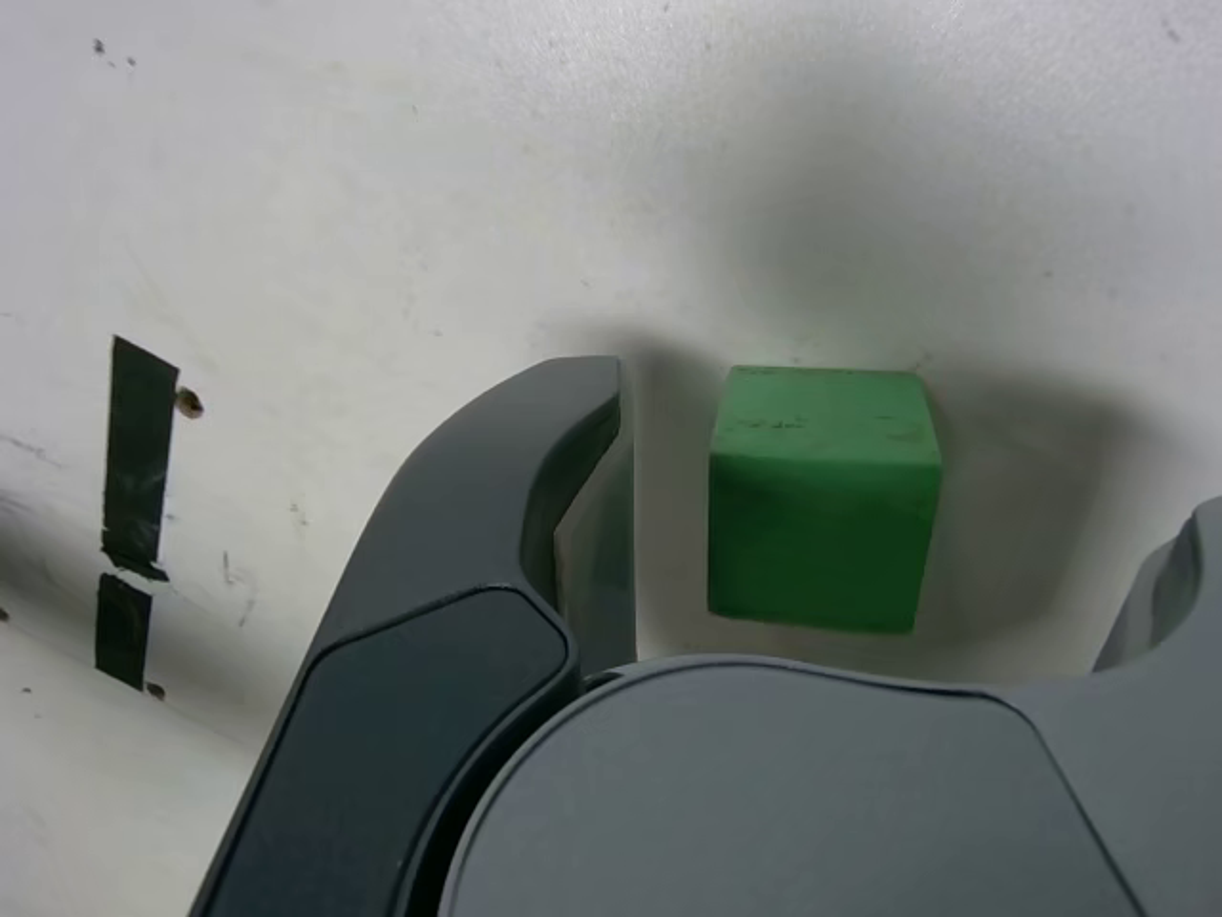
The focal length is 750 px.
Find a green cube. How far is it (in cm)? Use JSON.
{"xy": [827, 497], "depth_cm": 11.7}
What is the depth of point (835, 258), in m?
0.15
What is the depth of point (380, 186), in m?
0.16
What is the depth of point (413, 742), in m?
0.06
